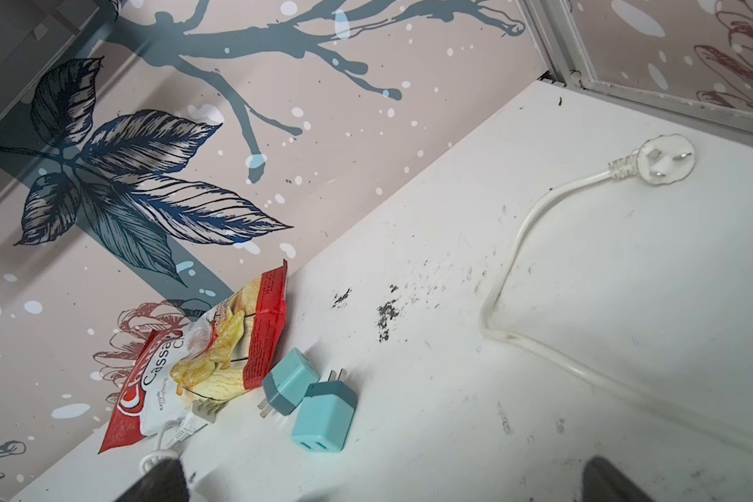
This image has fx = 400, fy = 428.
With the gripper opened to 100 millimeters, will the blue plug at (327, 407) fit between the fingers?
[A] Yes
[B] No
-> [A] Yes
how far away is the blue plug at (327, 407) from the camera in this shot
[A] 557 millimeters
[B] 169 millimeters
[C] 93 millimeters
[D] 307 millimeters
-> [D] 307 millimeters
